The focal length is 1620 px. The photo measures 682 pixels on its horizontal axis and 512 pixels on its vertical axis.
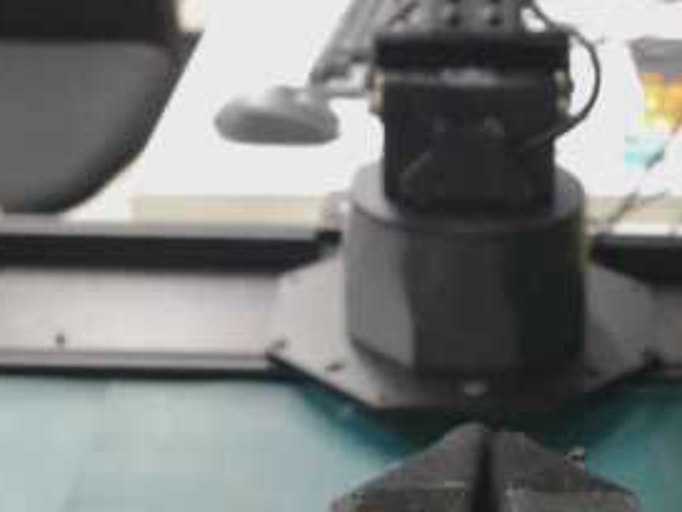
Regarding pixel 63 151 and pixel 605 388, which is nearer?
pixel 605 388

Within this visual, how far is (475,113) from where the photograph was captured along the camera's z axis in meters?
0.697

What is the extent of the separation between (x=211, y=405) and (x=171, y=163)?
35.3cm

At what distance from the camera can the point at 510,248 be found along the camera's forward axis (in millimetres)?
732

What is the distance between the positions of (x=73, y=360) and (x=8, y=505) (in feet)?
0.416

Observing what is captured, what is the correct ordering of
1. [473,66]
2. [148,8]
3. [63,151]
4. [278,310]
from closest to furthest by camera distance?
[473,66] → [278,310] → [63,151] → [148,8]

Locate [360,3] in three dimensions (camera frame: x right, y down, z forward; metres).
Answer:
(0.018, -0.219, 1.448)

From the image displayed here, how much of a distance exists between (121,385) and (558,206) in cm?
23.5

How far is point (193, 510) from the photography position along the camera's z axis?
0.708m

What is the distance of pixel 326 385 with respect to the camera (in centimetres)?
78.0

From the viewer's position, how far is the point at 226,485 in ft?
2.378

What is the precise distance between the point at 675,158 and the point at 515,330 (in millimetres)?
394

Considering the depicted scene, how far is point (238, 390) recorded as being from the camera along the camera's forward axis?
806 millimetres

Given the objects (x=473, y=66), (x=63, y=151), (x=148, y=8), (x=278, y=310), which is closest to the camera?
(x=473, y=66)

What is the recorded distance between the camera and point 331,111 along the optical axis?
1.183m

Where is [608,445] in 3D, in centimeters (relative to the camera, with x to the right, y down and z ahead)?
(12.4, 8.8, 74.8)

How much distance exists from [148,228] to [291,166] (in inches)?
7.26

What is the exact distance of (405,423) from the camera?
2.488 feet

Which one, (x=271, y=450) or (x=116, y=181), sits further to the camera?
(x=116, y=181)

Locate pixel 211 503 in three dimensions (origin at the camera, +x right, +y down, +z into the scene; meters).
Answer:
(-0.057, 0.108, 0.712)

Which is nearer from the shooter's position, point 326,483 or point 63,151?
point 326,483

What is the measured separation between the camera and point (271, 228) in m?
0.944

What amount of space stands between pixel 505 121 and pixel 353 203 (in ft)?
0.316
